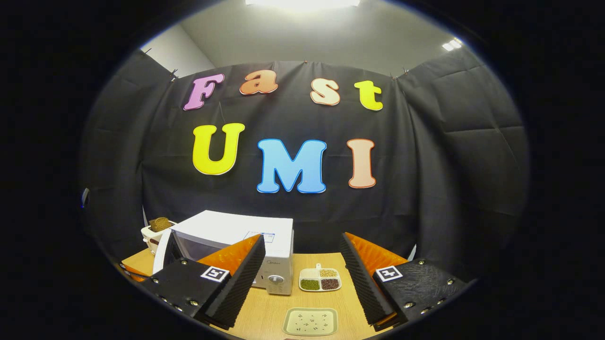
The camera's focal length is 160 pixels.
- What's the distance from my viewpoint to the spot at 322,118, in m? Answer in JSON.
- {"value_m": 0.775}
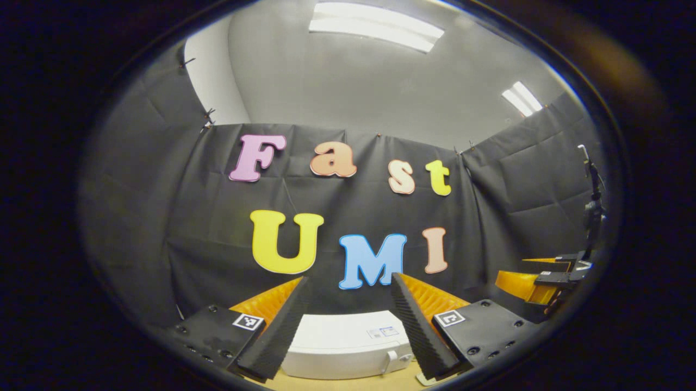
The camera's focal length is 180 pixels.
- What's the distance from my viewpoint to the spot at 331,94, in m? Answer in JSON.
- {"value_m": 1.676}
